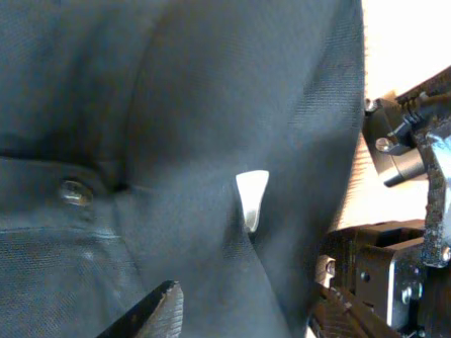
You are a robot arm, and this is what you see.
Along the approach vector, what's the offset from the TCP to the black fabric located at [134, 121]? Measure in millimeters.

96 mm

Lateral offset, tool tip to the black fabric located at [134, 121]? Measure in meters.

left by 0.062 m

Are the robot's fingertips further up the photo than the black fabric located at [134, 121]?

no

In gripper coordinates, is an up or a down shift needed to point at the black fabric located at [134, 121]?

up

